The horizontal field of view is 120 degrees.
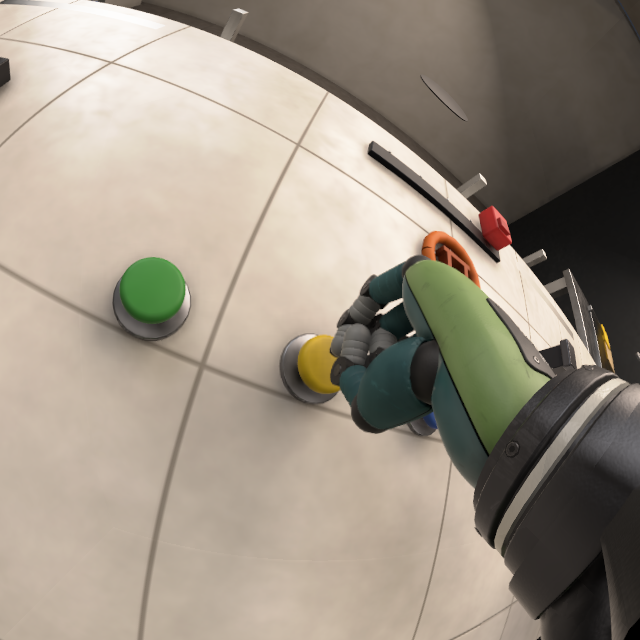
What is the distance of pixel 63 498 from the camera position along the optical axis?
0.11 metres

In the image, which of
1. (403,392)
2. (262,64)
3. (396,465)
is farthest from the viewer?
(262,64)

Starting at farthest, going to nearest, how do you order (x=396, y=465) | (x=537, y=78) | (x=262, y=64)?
(x=537, y=78)
(x=262, y=64)
(x=396, y=465)

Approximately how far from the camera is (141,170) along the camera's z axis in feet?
0.63

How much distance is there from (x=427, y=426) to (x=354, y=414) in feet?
0.51

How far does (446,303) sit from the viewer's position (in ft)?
0.33

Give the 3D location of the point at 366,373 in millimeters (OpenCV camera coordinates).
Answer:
(18, 21, 117)

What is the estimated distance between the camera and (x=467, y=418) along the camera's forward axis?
0.234ft

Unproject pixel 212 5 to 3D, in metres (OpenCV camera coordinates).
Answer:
(-0.965, -2.823, 1.575)

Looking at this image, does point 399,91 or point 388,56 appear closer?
point 388,56

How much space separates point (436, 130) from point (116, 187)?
317.6cm

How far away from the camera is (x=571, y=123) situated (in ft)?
5.97

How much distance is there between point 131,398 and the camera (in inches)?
5.87

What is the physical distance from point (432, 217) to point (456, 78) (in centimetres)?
273.4

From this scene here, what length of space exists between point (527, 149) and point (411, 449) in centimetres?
343.6

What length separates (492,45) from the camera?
5.012 ft

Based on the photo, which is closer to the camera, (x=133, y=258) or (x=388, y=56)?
(x=133, y=258)

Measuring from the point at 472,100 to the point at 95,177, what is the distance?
3.12 meters

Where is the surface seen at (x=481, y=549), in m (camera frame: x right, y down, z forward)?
(0.190, 0.270, 0.254)

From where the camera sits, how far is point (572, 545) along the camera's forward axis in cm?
2.9

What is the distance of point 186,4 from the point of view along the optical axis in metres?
1.53

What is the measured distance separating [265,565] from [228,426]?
0.324 feet

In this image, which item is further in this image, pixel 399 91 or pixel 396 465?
pixel 399 91
